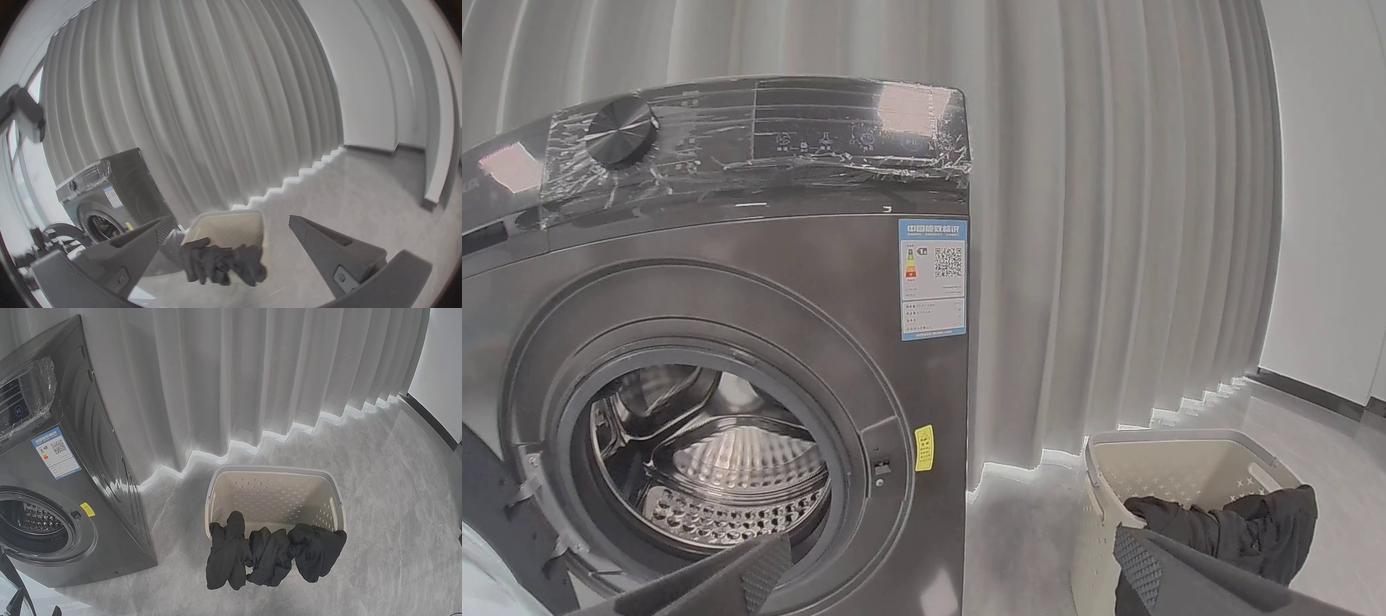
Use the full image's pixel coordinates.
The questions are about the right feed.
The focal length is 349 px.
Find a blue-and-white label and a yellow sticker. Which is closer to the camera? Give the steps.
Blue-and-white label: pixel (931, 278), depth ≈ 31.2 cm
Yellow sticker: pixel (922, 447), depth ≈ 36.2 cm
Depths: 31.2 < 36.2
Closer to the camera: blue-and-white label
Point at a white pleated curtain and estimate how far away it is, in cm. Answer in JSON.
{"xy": [1107, 180], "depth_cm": 83.4}
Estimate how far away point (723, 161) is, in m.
0.213
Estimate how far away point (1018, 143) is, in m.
0.775
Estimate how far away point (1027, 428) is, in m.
1.021
